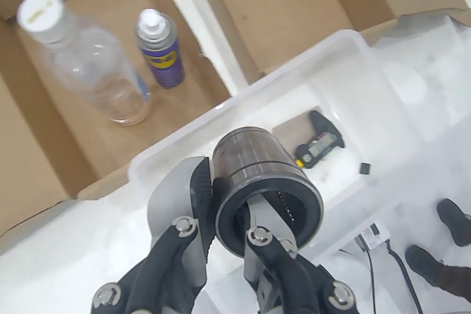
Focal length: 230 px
Would you say the dark metal cylindrical bearing seen at (255, 167) or the blue spray can seen at (161, 51) is farther from the camera?
The blue spray can.
gripper aperture needed for the blue spray can seen at (161, 51) (meters)?
0.040 m.
Can you estimate how far the blue spray can seen at (161, 51) is from the dark metal cylindrical bearing seen at (255, 167) (meters)?
0.191 m.
